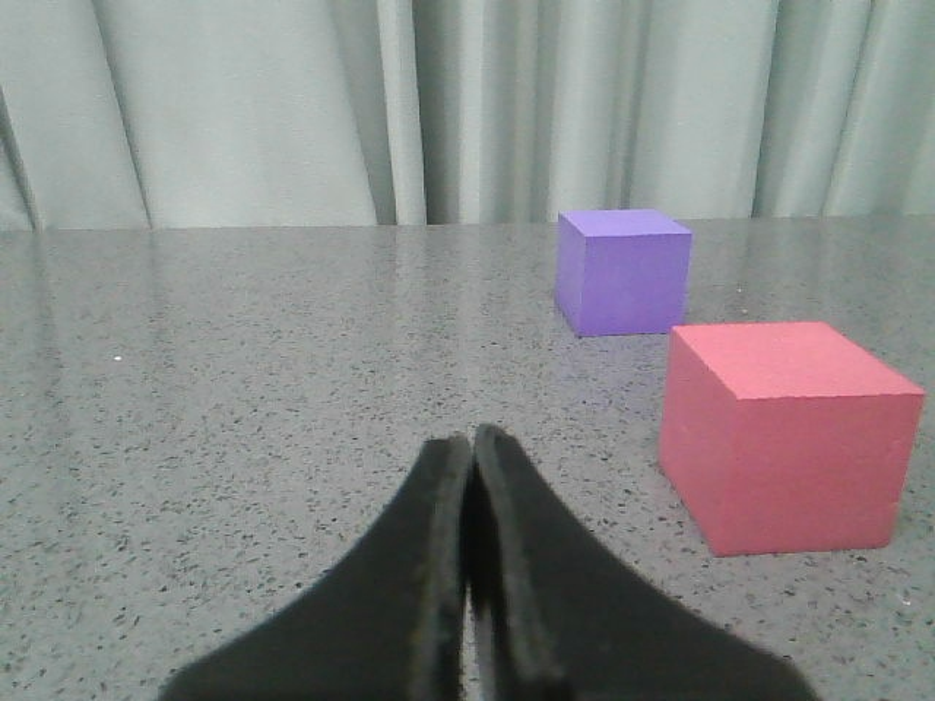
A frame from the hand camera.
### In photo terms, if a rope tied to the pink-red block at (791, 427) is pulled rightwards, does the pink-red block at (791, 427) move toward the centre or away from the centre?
away from the centre

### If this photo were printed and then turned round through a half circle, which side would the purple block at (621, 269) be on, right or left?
left

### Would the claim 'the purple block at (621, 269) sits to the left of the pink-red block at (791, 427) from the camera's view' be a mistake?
no

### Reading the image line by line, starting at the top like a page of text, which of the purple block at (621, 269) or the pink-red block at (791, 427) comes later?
the pink-red block

